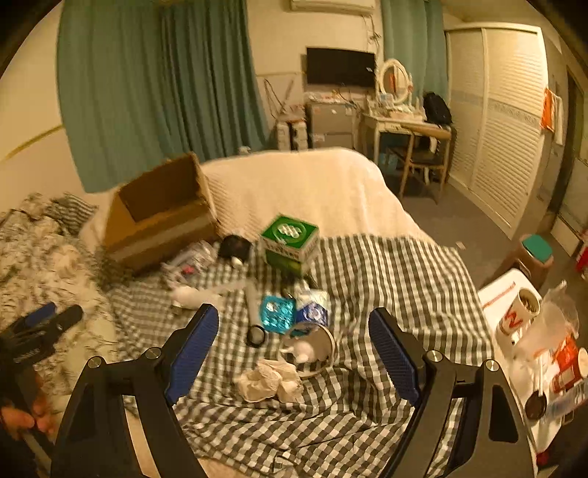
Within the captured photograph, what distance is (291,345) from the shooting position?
0.345 m

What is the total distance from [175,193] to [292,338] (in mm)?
516

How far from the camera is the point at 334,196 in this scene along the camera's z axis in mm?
655

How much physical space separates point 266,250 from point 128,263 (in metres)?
0.333

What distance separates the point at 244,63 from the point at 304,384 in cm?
247.3

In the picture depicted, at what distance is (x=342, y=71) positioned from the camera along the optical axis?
5.612 feet

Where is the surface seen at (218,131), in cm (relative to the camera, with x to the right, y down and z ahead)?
(-79.7, -124.7, 211.2)

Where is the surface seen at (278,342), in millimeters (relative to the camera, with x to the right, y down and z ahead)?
(-24, 157, 357)

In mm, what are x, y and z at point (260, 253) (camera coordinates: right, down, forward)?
(-72, 11, 507)

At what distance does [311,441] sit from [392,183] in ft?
7.388

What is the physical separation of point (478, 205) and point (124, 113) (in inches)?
127.86

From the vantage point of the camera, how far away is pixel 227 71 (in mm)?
1687

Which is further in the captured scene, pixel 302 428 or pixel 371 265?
pixel 371 265

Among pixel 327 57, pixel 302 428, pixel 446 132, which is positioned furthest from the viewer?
pixel 327 57

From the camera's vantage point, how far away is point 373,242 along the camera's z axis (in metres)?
0.474

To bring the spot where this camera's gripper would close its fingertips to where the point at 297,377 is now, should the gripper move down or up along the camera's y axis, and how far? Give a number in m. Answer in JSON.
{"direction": "down", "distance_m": 0.140}

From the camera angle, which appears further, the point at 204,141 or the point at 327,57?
the point at 204,141

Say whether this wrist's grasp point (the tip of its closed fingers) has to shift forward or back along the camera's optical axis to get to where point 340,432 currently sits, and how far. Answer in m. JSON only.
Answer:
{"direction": "forward", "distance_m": 0.099}

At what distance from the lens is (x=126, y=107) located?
106.4cm

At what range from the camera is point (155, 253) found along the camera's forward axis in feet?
1.474

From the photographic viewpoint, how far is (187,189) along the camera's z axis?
595mm

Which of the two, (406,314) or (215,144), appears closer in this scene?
(406,314)

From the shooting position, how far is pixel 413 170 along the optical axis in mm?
2215

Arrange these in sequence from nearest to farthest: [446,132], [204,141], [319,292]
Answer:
[319,292], [446,132], [204,141]

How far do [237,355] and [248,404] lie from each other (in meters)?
0.090

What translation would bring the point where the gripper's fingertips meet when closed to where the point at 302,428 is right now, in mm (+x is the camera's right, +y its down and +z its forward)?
(12, 212, 112)

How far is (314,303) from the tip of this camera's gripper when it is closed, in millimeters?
269
